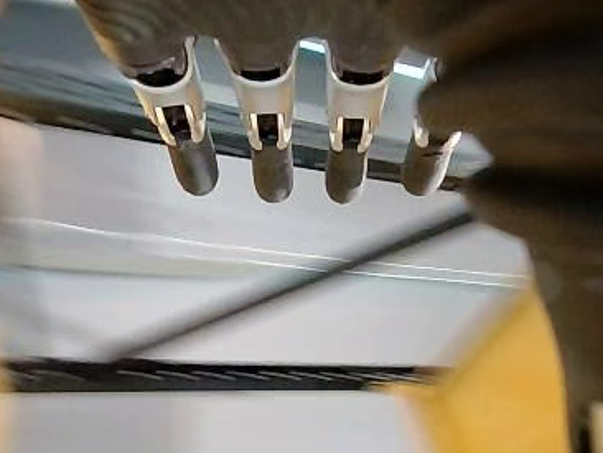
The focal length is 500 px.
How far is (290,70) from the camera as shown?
4.94 inches

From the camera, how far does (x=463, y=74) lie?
0.068 metres

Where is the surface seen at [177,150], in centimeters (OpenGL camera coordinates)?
(-3.7, 2.2, -15.2)

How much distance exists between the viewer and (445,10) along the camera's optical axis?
63mm

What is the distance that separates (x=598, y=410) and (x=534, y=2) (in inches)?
2.19

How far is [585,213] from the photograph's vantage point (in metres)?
0.062

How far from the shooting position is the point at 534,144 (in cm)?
6.3

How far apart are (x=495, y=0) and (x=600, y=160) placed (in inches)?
0.86

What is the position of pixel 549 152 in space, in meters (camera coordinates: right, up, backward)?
(0.031, 0.009, -0.062)

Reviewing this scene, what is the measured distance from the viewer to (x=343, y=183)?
17.0cm

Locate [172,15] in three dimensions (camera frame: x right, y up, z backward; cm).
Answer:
(-2.3, 3.6, -9.0)

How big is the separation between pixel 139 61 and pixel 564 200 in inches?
3.27

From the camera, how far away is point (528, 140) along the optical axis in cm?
6.4

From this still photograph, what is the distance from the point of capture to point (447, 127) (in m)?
0.077

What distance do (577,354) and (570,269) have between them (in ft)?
0.050

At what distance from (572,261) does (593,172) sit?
0.013m

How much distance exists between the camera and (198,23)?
0.093 m
